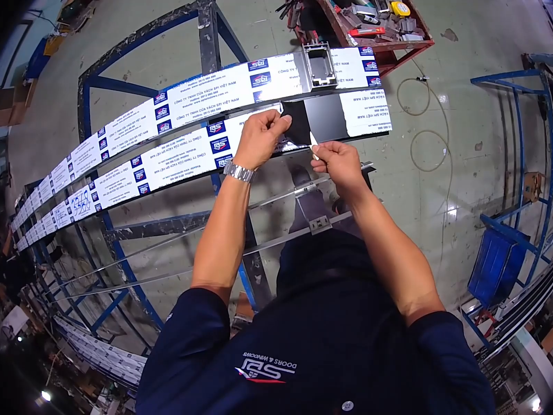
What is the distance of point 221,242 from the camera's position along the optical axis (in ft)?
1.156

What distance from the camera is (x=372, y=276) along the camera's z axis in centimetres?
36.1

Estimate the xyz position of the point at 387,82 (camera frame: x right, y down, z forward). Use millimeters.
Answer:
(692, -795, 1043)

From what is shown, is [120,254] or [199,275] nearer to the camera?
[199,275]

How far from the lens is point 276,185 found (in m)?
1.322

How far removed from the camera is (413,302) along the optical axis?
262 millimetres

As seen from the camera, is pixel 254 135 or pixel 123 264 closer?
pixel 254 135

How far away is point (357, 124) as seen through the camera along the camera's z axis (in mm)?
402

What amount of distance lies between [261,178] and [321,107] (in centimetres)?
96.0

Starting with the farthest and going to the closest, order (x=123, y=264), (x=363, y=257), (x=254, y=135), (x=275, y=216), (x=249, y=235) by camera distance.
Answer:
(x=275, y=216) > (x=123, y=264) > (x=249, y=235) > (x=363, y=257) > (x=254, y=135)

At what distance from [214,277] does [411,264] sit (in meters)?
0.331

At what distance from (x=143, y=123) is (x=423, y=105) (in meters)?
1.558

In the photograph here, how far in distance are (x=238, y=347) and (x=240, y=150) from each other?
0.980ft

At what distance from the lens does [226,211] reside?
0.352m

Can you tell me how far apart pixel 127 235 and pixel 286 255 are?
544 mm

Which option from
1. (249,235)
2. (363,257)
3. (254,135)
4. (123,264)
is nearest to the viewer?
(254,135)

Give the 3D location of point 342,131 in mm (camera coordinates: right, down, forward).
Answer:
(137, -161, 412)

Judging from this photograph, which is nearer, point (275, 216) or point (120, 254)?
point (120, 254)

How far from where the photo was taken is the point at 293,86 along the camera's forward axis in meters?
0.385

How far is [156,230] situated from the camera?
1.898 feet

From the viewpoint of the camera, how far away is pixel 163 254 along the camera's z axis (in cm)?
159.3

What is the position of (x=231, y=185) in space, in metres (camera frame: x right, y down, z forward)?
(-0.076, -0.036, 0.348)

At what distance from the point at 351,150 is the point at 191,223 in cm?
45.0
